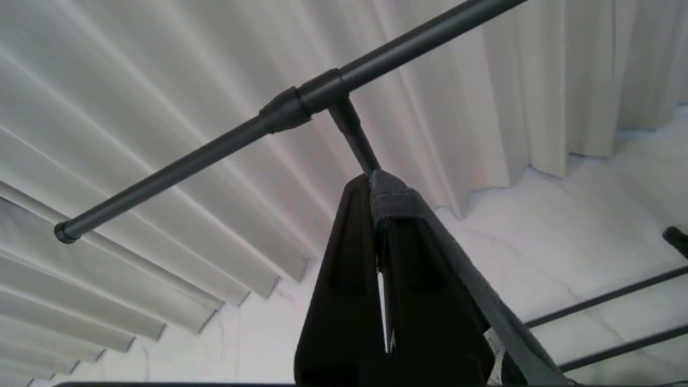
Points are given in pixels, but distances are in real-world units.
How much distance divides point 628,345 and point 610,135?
27.83 inches

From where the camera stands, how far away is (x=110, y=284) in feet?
4.582

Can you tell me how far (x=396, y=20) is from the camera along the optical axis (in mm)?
884

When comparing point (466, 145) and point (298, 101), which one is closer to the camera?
point (298, 101)

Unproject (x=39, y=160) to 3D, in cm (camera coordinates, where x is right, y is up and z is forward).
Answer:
(-88.6, 10.3, 101.5)

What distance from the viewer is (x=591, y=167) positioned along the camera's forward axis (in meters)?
1.333

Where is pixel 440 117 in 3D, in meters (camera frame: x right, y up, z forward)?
(0.325, 0.255, 1.140)

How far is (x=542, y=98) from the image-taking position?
1126 millimetres

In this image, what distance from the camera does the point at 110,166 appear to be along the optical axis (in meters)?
1.053

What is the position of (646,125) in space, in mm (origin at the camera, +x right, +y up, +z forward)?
(1160, 268, 1306)

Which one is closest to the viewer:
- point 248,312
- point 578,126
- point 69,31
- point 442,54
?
point 69,31

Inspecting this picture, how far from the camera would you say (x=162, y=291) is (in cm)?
153.1

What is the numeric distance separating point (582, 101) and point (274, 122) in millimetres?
1239

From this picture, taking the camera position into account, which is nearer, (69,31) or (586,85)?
(69,31)

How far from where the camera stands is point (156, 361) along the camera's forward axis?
5.474 feet

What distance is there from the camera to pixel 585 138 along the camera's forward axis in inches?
50.74

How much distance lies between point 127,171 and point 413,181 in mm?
974

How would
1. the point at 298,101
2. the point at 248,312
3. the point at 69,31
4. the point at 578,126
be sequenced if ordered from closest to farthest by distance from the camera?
the point at 298,101
the point at 69,31
the point at 578,126
the point at 248,312

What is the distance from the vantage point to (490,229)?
4.493ft

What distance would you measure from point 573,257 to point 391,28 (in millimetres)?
969

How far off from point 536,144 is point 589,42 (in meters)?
0.389

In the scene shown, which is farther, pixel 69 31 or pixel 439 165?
pixel 439 165

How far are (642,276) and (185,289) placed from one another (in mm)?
1701
